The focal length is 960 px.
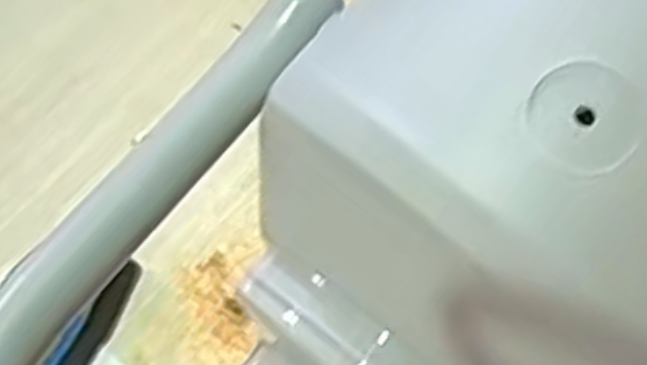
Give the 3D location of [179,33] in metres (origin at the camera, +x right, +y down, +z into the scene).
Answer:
(-0.076, -0.081, 0.534)

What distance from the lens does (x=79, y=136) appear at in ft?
1.731

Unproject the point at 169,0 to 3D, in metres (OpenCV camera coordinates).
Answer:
(-0.083, -0.101, 0.544)

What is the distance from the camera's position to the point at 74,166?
0.520m

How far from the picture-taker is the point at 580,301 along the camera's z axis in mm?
200

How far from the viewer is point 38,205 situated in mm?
516

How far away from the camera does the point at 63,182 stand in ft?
1.695

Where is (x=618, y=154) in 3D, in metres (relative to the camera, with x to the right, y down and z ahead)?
(0.064, -0.006, 0.205)

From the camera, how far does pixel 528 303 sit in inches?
8.06

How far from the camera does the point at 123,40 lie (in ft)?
1.786

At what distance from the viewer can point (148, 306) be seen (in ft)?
1.614

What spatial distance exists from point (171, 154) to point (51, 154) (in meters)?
0.252

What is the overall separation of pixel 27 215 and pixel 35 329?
0.252 metres

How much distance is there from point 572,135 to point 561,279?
32 mm

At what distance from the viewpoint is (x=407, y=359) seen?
225 millimetres
